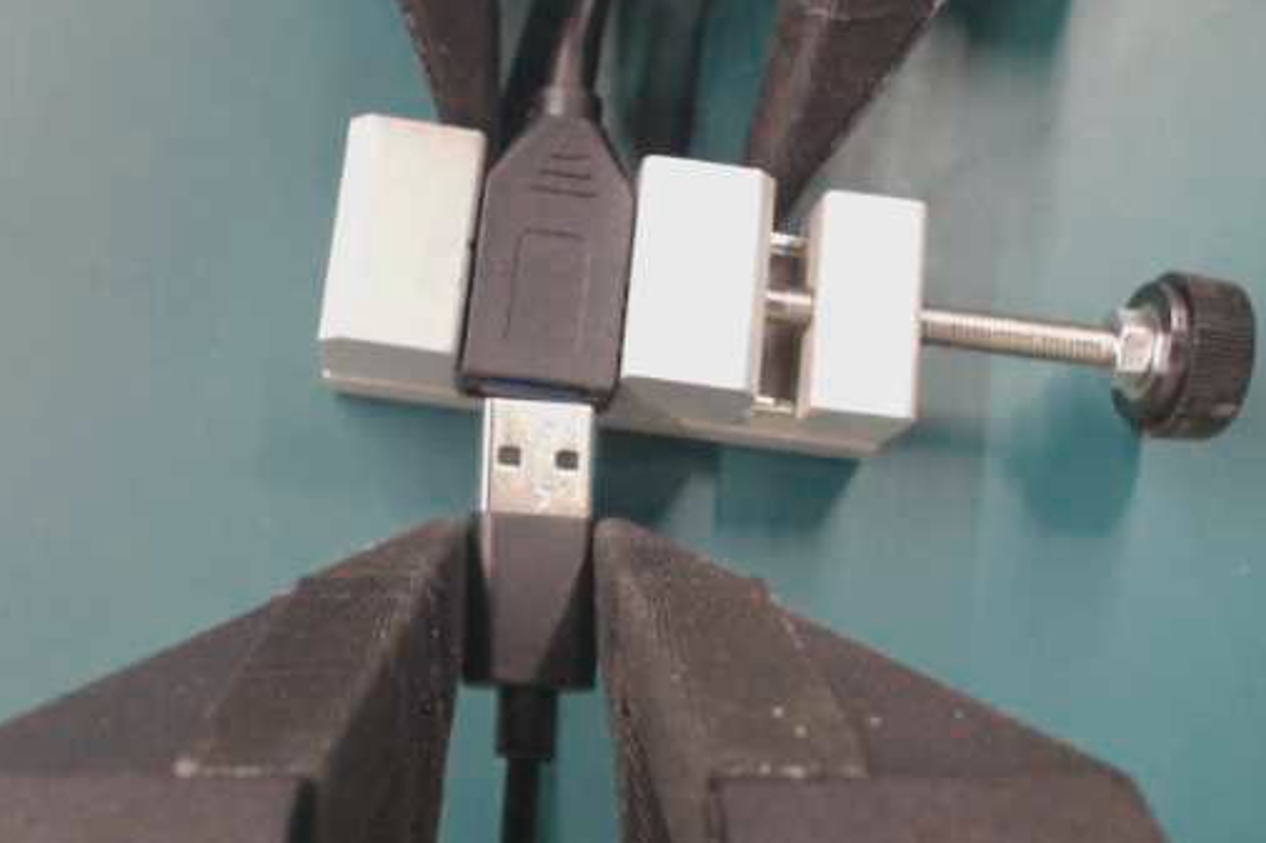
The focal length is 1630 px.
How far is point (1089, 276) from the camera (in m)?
0.195
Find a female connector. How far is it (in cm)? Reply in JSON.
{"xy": [546, 276], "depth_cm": 16.4}
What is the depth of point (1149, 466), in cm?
19.3
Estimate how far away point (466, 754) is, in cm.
18.3
